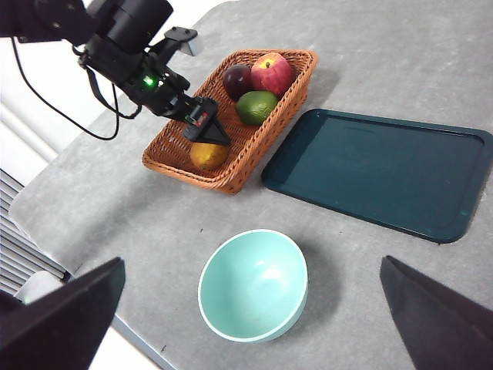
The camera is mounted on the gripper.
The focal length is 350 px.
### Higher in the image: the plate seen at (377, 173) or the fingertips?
the plate seen at (377, 173)

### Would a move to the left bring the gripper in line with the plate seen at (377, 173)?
no

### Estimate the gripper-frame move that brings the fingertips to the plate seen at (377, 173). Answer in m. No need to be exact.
0.16 meters right; 0.08 meters down; 0.31 meters forward

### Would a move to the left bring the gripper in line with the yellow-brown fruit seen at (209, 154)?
yes

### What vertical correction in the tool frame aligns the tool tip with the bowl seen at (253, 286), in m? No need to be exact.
0.18 meters down

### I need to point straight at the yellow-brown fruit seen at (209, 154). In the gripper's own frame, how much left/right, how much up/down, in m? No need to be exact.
0.07 meters left; 0.08 meters down

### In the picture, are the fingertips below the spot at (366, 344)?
no

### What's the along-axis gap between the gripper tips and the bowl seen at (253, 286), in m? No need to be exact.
approx. 0.23 meters

